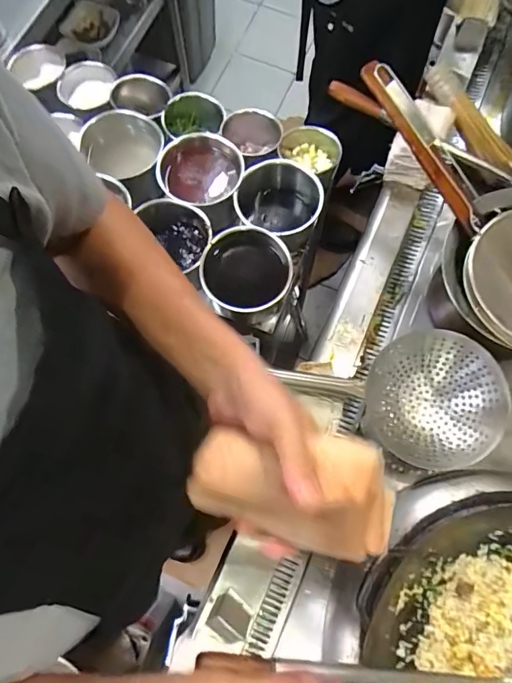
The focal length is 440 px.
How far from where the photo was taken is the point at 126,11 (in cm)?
133.2

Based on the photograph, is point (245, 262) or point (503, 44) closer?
point (245, 262)

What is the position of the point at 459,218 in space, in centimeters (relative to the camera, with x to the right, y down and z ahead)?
(33.6, -20.3, 73.2)

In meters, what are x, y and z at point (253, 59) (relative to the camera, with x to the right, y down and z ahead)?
(-0.009, -1.280, 2.024)

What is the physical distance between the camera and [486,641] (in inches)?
22.93

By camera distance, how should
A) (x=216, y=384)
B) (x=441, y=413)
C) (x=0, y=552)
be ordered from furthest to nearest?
(x=441, y=413)
(x=216, y=384)
(x=0, y=552)

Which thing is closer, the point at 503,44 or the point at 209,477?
the point at 209,477

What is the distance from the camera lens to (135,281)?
39.3 centimetres

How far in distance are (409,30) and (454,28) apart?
15.8 centimetres

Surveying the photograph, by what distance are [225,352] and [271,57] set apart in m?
2.036

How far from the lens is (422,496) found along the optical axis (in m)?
0.711

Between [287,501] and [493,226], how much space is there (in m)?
0.621

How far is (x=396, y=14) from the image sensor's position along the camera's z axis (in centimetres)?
91.6

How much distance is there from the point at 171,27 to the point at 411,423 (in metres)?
1.473

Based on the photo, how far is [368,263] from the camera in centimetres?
84.7

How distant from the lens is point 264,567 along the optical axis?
0.691 metres

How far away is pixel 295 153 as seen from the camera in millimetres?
897

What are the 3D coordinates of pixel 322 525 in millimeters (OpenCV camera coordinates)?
(45, 124, 296)

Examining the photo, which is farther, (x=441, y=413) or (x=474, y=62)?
(x=474, y=62)

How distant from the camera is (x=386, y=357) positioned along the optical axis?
2.597ft

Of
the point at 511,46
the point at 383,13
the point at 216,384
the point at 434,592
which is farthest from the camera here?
the point at 511,46

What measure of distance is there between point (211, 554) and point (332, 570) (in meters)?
0.714

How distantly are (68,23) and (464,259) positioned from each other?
1.252 m
